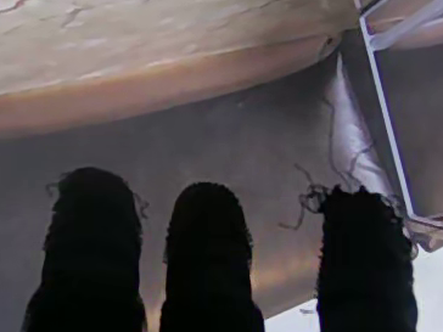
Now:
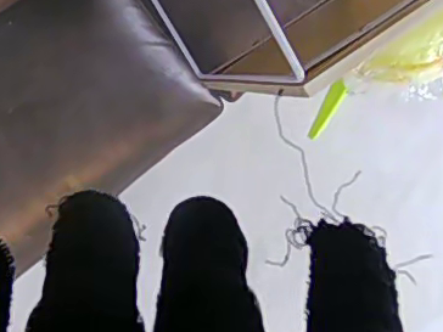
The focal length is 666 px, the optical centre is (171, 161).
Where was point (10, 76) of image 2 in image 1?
[225, 155]
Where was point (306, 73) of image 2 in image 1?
out of view
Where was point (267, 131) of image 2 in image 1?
out of view
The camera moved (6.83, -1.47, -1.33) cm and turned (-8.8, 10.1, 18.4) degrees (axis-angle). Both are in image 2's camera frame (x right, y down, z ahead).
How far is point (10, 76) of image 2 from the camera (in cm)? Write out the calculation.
Match in image 1: (225, 155)
Lens distortion: small
With the camera's turn undone = (225, 155) rotated by (8.8, -10.1, -18.4) degrees = (88, 55)
Parallax in x = 88 - 10 = 78 px
Pixels from centre = 88 - 171 = -83 px
Depth = (focal length × move right - pixels from centre × move ahead) / parallax = (666 × 6.83 - (-83) × (-1.33)) / 78 = (4548.78 - 110.39) / 78 = 4438.39 / 78 = 56.9 cm
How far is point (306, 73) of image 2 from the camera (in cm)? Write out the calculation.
Match in image 1: out of view, so can't triangulate
Depth by eye ≈ 36.4 cm
